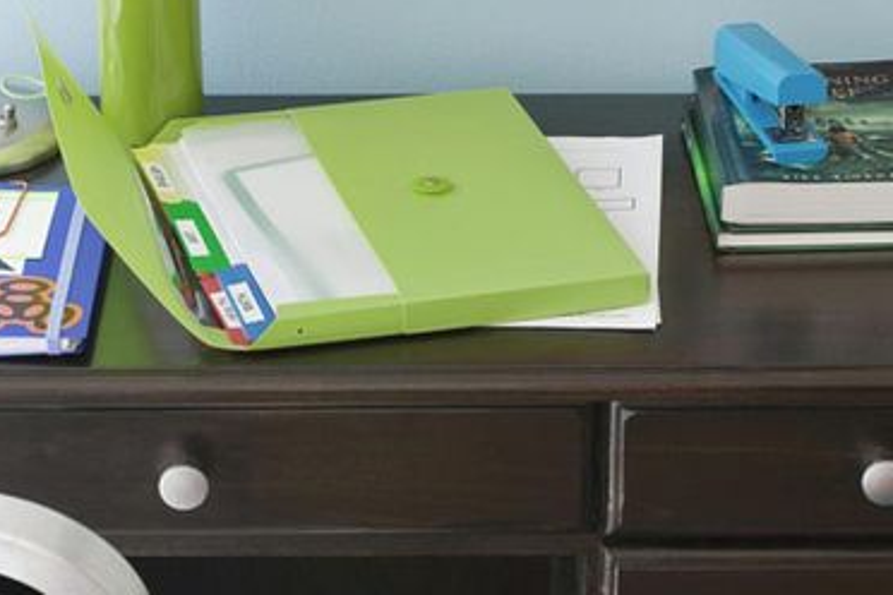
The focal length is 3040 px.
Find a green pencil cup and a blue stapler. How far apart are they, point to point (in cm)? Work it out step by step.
Green pencil cup: pixel (150, 51), depth ~ 187.0 cm
Blue stapler: pixel (771, 92), depth ~ 180.3 cm
Offset in the image plane ~ 37.3 cm
Depth offset = 187.0 - 180.3 = 6.7 cm
Distance = sqrt(offset in the image plane**2 + depth offset**2) = sqrt(37.3**2 + 6.7**2) = 37.9 cm
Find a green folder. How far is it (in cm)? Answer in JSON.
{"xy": [404, 202], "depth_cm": 180.0}
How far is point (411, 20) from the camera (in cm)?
202.9
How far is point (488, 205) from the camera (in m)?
1.795
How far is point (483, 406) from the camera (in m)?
1.692
